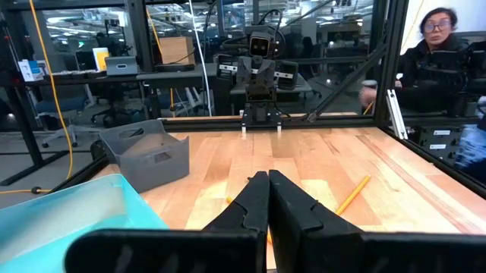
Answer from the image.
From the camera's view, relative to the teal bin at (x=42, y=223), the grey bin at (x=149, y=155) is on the right.
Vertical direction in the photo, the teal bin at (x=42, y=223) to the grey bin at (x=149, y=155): up.
